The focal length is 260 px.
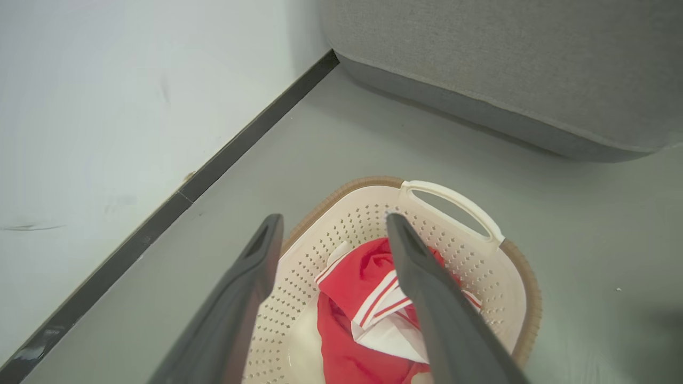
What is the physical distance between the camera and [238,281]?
71 millimetres

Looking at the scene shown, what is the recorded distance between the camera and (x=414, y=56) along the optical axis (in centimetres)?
39.7

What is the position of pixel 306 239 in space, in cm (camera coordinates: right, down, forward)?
(-4.3, 6.4, 30.8)

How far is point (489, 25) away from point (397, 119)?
0.274 meters

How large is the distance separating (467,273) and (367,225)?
0.133 meters

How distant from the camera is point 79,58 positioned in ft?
0.937

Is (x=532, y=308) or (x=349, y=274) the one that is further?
(x=349, y=274)

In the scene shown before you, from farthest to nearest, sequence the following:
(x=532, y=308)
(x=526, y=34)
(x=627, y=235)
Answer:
1. (x=627, y=235)
2. (x=526, y=34)
3. (x=532, y=308)

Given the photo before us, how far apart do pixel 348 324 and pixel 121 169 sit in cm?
40.6

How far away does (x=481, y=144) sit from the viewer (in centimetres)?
50.3

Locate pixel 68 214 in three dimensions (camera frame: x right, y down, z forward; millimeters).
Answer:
(-395, 40, 352)

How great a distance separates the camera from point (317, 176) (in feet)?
1.688

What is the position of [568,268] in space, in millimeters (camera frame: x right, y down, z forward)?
(332, 121, 372)

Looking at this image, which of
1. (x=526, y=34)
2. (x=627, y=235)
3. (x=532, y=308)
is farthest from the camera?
(x=627, y=235)

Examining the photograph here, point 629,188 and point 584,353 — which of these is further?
point 629,188

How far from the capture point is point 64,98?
11.48 inches

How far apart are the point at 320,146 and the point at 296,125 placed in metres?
0.091

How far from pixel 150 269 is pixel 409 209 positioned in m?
0.465

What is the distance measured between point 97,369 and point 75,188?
0.925 ft

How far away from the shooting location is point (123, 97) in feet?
1.126

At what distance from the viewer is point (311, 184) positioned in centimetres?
50.6

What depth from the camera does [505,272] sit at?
241 millimetres
